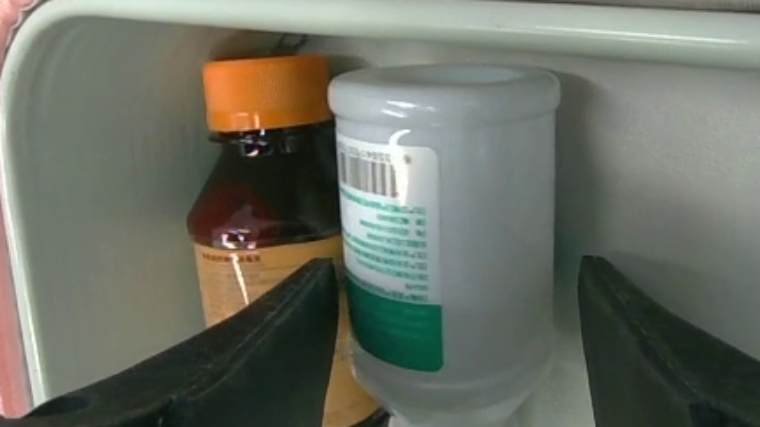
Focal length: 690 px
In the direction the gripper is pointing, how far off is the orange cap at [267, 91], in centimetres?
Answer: 3.2
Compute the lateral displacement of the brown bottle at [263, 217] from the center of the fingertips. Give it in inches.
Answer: 1.7 left
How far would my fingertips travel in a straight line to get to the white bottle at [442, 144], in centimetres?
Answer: 4.0
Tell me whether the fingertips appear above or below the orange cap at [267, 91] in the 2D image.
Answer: below
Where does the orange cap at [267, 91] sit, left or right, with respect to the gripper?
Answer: left
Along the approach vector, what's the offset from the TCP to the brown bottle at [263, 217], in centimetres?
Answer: 1.1
